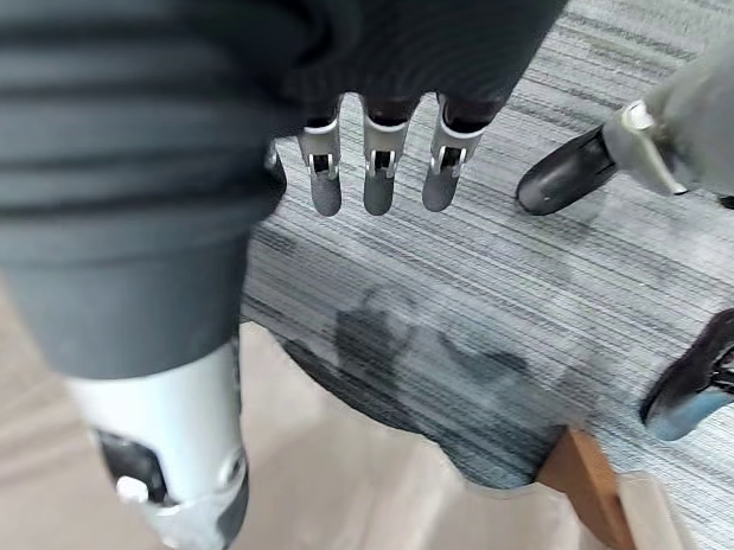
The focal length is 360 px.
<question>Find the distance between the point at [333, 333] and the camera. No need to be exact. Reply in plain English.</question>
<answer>In camera coordinates, the point at [333, 333] has a depth of 0.57 m.</answer>
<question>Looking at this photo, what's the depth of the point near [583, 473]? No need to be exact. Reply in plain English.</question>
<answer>Looking through the camera, the point near [583, 473] is about 0.41 m away.</answer>
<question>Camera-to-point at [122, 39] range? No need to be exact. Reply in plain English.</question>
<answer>The camera sees the point at [122, 39] at a depth of 0.04 m.</answer>
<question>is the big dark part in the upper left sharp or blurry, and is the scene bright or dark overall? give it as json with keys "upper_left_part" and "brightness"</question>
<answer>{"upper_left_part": "blurry", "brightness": "bright"}</answer>
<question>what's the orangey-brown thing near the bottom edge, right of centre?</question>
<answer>a flat-sided, brown wood-like piece</answer>
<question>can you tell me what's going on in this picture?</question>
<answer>a close-up of robotic hand parts with dark fingertips above a grey streaky carpet, with pale beige fabric-like material along the bottom.</answer>
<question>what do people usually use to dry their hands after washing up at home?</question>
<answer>a towel</answer>
